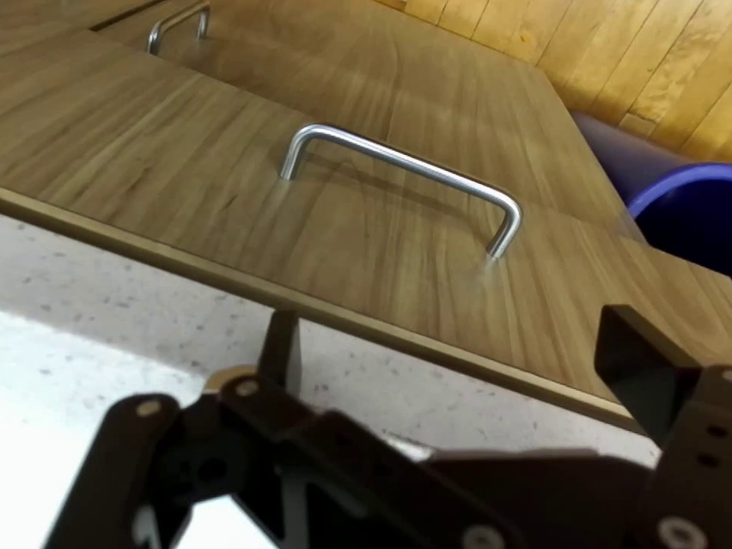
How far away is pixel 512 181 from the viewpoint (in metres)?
0.438

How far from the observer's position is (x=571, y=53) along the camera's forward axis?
2.922 ft

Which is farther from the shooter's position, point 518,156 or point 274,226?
point 518,156

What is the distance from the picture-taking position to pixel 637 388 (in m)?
0.144

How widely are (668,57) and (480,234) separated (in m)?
0.803

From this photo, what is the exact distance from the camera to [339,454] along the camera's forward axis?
87 millimetres

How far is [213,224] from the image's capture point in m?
0.203

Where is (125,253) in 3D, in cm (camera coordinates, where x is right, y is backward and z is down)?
(-8.0, -18.2, -0.7)

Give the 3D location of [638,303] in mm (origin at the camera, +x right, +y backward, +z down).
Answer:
(133, -278, 14)

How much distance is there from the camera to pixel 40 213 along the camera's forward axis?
179mm

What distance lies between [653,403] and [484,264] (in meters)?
0.120

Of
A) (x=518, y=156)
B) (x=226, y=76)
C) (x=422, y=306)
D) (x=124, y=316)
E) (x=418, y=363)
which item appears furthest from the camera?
(x=518, y=156)

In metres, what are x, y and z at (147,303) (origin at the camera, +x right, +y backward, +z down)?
(-0.065, -0.163, 0.009)

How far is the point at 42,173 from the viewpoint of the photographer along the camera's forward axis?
19.0 centimetres

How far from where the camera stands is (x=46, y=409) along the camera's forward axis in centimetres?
16.3

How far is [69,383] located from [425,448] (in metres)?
0.103

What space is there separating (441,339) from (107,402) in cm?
11.0

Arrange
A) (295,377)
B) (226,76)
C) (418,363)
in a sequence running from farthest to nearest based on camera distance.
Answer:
(226,76)
(418,363)
(295,377)

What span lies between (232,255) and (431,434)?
8.9 cm

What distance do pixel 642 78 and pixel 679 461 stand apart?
38.23 inches

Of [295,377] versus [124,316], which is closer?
[295,377]

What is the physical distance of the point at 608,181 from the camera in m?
0.516
